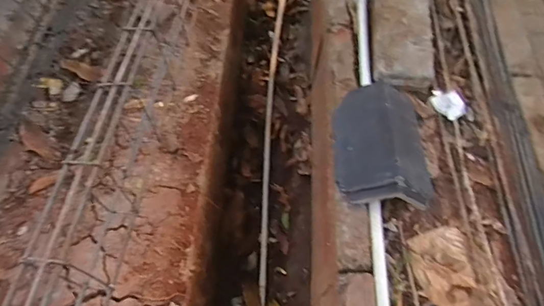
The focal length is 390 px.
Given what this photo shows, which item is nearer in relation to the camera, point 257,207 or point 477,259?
point 477,259

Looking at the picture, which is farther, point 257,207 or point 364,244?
point 257,207

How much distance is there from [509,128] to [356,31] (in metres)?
0.51

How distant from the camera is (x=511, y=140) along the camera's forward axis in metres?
1.05

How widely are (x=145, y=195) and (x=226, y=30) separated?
2.474ft

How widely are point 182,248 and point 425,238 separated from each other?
0.64m

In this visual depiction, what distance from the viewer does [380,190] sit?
3.013 feet

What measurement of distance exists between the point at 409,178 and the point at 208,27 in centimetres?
96.6

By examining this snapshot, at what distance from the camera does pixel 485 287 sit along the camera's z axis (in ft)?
2.88

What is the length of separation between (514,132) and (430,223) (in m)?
0.35

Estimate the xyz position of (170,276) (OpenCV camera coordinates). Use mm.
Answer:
(-270, 329, 1046)

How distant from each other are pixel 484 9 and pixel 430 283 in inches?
33.38

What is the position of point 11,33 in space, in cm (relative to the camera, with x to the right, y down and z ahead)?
(-80.5, -36.8, 121.3)

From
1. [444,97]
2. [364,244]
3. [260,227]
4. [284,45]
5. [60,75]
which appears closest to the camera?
[364,244]

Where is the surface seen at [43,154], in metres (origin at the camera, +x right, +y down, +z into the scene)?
(-0.668, 0.004, 1.148)

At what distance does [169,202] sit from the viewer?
113.3 cm

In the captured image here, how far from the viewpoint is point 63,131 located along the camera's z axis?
1253 millimetres

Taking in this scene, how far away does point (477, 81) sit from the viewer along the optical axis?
3.782 ft

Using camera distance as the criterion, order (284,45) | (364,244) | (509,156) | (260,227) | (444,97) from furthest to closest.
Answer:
(284,45) → (260,227) → (444,97) → (509,156) → (364,244)

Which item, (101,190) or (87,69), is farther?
(87,69)

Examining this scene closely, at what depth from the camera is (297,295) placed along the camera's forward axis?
1395 millimetres

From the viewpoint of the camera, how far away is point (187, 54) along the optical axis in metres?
1.36

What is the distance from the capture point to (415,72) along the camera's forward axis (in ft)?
3.63
